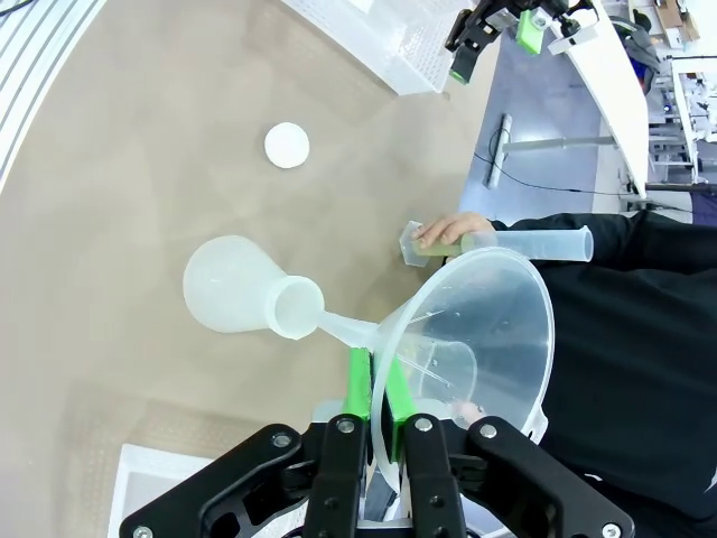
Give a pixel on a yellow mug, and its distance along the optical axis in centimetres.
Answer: can't see any yellow mug
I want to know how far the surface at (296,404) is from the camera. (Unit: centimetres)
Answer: around 50.2 centimeters
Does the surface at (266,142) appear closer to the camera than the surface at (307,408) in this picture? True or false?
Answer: true
